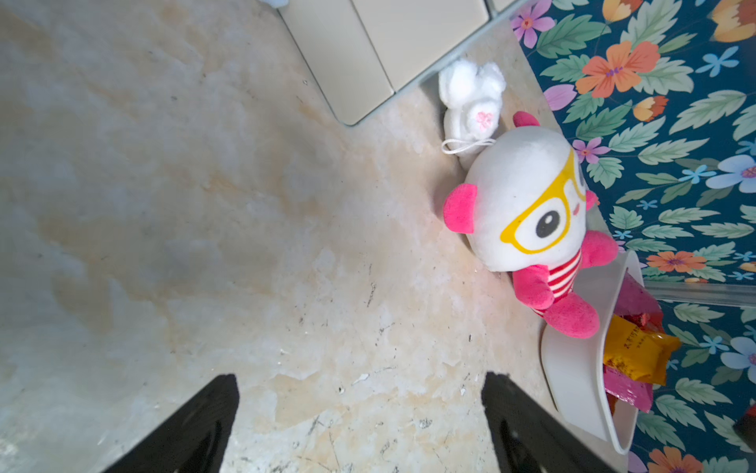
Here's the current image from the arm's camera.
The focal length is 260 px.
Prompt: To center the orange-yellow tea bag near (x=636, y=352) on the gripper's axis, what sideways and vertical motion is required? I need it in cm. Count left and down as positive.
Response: -29.2, 14.3

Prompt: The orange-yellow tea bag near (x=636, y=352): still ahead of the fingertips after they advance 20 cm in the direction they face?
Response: no

